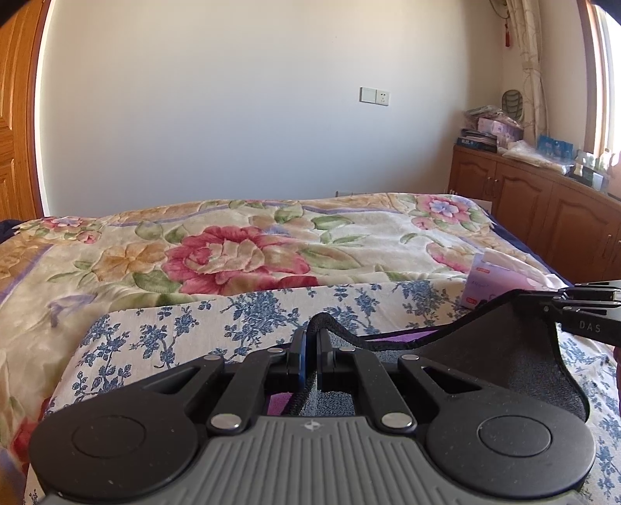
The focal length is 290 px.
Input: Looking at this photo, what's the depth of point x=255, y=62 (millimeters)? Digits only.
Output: 1120
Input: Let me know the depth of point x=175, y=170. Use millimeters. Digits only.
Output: 1278
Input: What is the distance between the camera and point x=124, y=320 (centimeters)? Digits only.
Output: 29.9
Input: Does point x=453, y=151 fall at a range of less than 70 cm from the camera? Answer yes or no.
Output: no
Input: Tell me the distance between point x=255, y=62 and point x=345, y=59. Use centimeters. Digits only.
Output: 45.8
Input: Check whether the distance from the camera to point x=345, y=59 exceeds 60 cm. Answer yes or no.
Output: yes
